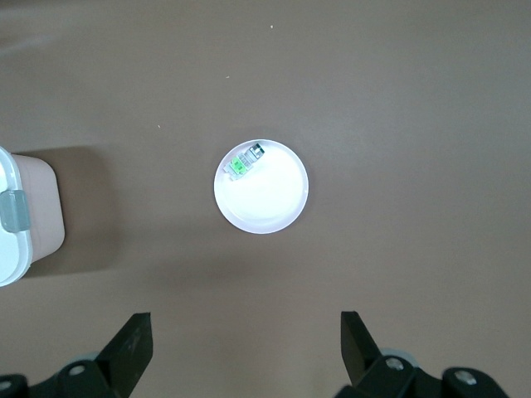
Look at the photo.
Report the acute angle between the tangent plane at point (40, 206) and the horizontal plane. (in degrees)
79

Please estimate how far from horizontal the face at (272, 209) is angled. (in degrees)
3

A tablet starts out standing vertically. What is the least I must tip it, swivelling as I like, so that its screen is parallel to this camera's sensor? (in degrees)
85

